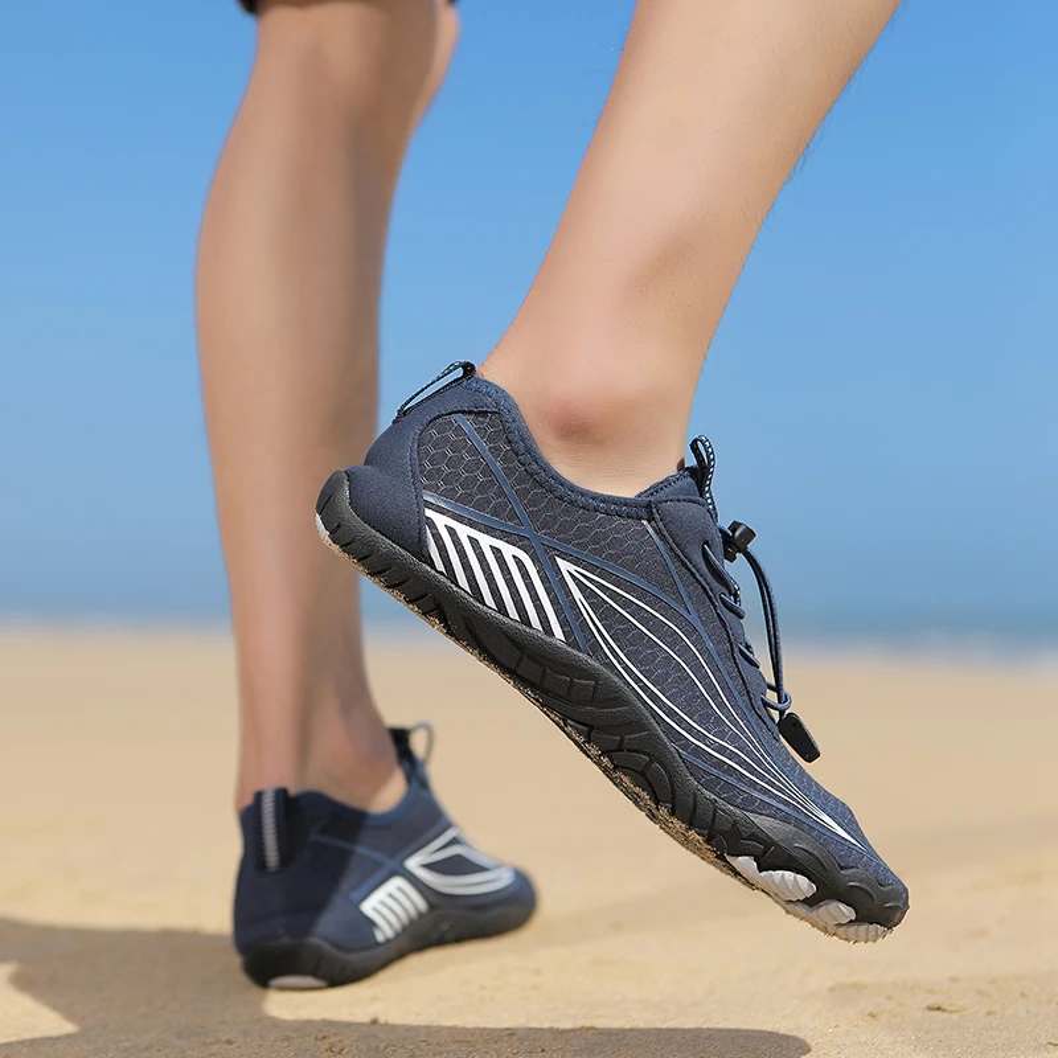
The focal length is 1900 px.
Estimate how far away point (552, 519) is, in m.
0.737
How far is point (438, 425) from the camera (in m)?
0.738
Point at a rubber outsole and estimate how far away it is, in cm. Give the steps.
Position in the image: (622, 737)
Opposite edges: (316, 507), (884, 935)
Size in the image = √((884 − 316)² + (935 − 507)²) = 711 px
Real size ≈ 27.2 cm
Distance from the camera = focal length × real size / size in the image = 1900 × 27.2 / 711 = 72.7 cm
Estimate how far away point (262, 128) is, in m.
0.966
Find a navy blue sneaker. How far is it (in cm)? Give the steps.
Position in the image: (614, 638)
Opposite edges: (396, 423), (899, 919)
Size in the image = √((899 − 396)² + (919 − 423)²) = 706 px
Real size ≈ 27.3 cm
Distance from the camera = focal length × real size / size in the image = 1900 × 27.3 / 706 = 73.5 cm
